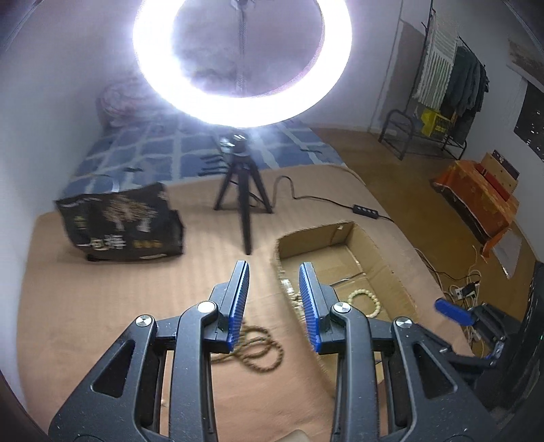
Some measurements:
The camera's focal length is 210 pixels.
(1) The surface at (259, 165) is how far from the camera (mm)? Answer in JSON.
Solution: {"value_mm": 601}
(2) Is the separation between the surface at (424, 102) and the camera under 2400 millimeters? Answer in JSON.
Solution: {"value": true}
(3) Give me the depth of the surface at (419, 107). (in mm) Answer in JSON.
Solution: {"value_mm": 1742}
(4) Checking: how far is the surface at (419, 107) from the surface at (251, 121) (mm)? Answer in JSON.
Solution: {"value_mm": 2527}
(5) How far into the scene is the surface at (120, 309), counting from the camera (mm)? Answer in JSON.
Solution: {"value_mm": 255}
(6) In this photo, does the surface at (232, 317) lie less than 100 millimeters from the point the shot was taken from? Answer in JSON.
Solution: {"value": true}
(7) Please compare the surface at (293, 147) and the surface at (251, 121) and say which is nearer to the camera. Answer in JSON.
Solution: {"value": "surface at (251, 121)"}
